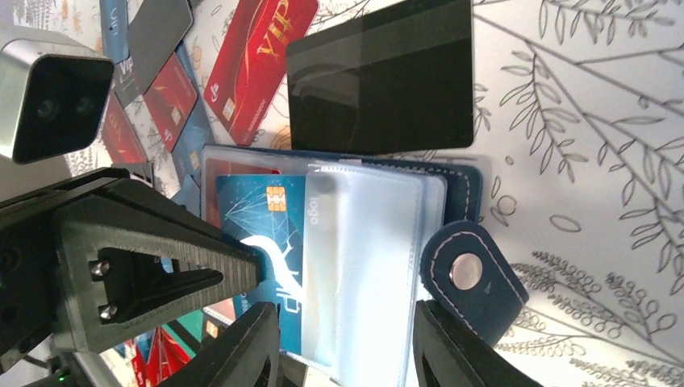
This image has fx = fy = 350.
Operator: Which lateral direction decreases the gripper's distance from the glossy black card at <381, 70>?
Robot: Right.
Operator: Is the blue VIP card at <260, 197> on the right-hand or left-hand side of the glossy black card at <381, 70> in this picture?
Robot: Left.
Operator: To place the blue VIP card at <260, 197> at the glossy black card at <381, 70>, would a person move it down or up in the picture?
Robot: Up.
